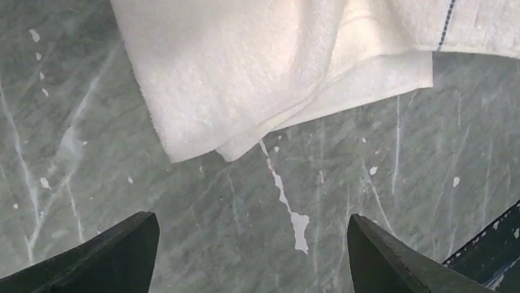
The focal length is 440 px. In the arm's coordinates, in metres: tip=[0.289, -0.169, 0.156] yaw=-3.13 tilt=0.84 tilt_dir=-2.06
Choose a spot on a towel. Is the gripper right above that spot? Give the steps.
Towel: at (287, 18)
Where the gripper would land: (149, 160)
Offset right in the picture: about 0.084 m
Offset up in the picture: about 0.089 m
Picture right, in the arm's axes = (cos(yaw), sin(yaw)) = (cos(-3.13), sin(-3.13)) = (-1.000, -0.012)
Picture up, in the arm's axes = (-sin(yaw), cos(yaw)) = (0.012, -1.000)
Move = offset right * picture right + offset up * picture up = 0.084 * (-1.000, -0.012) + 0.089 * (0.012, -1.000) = (-0.083, -0.090) m
Target = tip + move = (0.289, -0.169) + (-0.083, -0.090) = (0.206, -0.259) m
Length of the move = sqrt((-0.083)^2 + (-0.090)^2) = 0.122 m
Lined up (within 0.02 m)? 0.122 >= 0.02, so no
